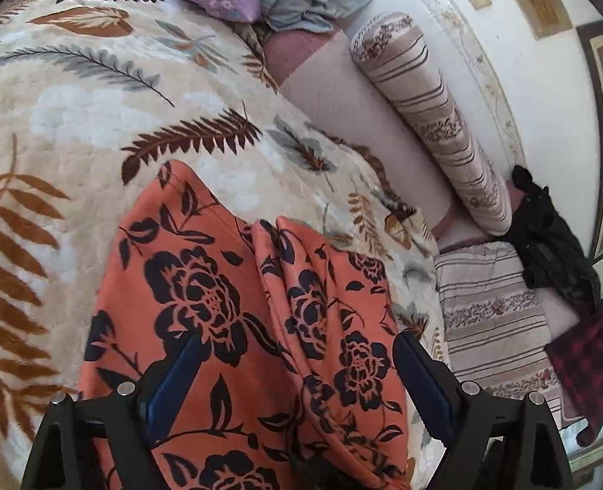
If I'm looking through this camera, how far away is the spot at pixel (352, 143)? Answer: About 58.1 cm
The spot at pixel (412, 88) — depth? Answer: About 44.3 cm
I need to know: is the spot at pixel (391, 201) over 40 cm from the camera? Return a boolean. Answer: True
farther from camera: the spot at pixel (200, 182) or the spot at pixel (132, 289)? Answer: The spot at pixel (200, 182)
